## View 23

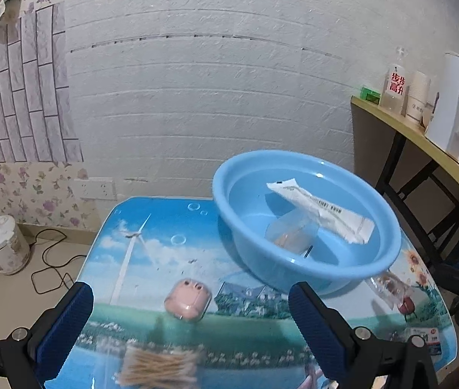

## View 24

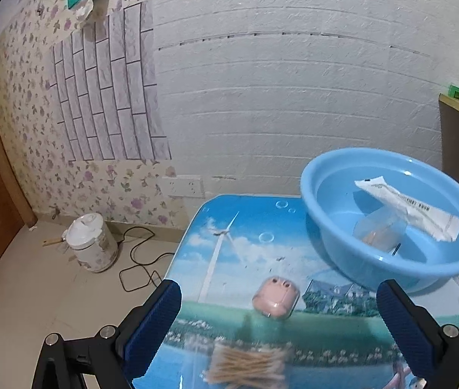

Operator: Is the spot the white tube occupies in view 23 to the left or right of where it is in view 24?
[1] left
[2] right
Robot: 1
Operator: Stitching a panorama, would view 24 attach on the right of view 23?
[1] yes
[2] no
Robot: 2
